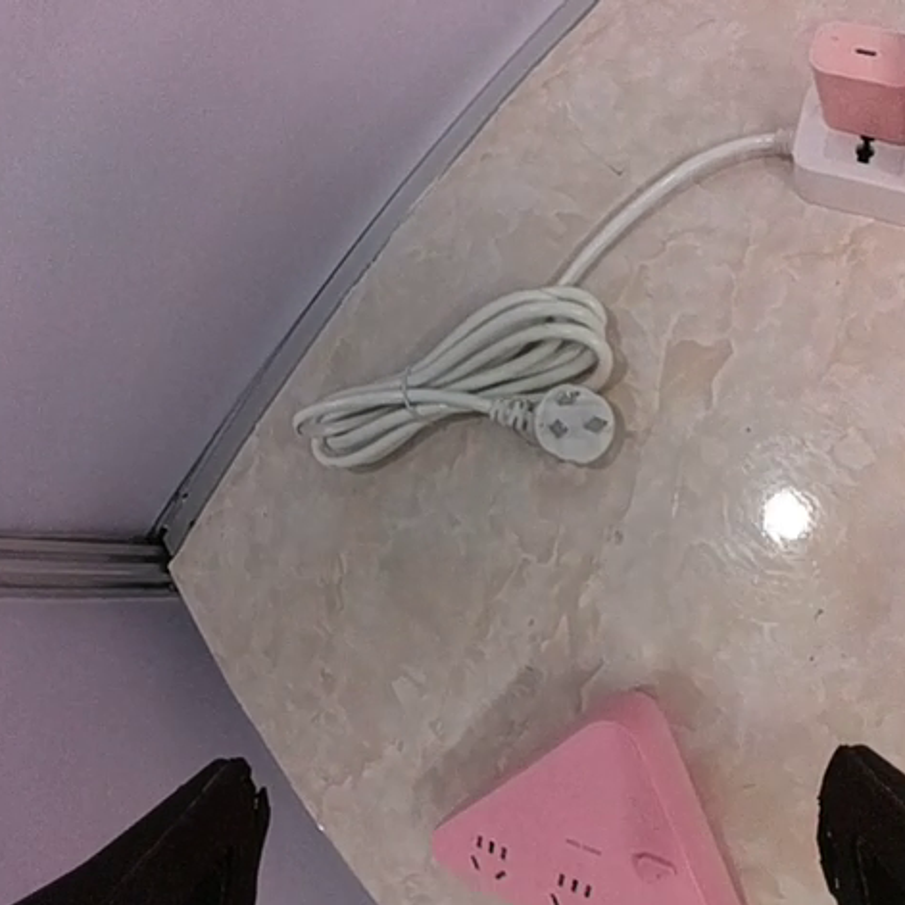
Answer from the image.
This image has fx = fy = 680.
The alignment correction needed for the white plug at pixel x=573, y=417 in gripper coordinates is 1.8 cm right and 2.4 cm down.
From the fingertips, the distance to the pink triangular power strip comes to 18.4 cm.
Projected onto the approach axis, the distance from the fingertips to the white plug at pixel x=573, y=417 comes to 20.8 cm.
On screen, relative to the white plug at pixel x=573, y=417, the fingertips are lower.
